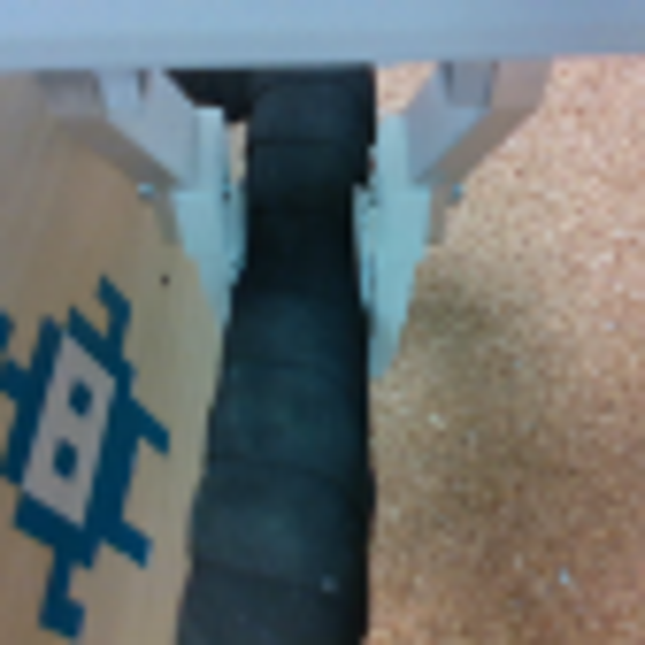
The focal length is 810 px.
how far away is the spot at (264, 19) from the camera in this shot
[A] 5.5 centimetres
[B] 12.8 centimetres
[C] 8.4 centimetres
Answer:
[C]
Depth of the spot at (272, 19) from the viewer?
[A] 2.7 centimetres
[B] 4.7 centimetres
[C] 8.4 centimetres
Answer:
[C]
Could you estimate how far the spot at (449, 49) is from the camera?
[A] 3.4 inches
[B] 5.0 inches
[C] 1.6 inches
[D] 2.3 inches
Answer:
[A]
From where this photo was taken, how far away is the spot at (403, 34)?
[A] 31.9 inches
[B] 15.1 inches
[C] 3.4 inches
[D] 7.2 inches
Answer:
[C]
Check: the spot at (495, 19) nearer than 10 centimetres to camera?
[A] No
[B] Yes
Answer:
[B]
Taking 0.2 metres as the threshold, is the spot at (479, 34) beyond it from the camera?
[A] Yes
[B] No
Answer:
[B]
